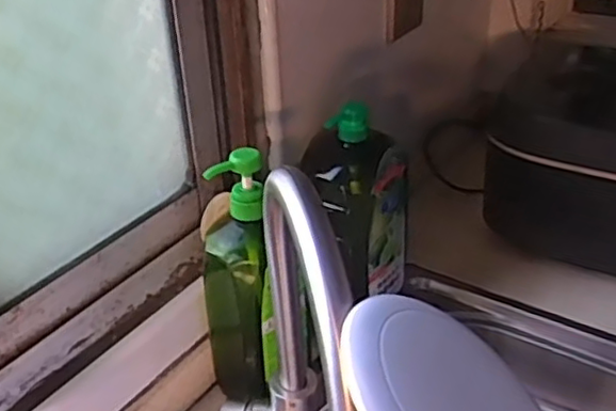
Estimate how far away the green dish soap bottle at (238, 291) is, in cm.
67.0
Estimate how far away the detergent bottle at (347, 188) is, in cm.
77.3
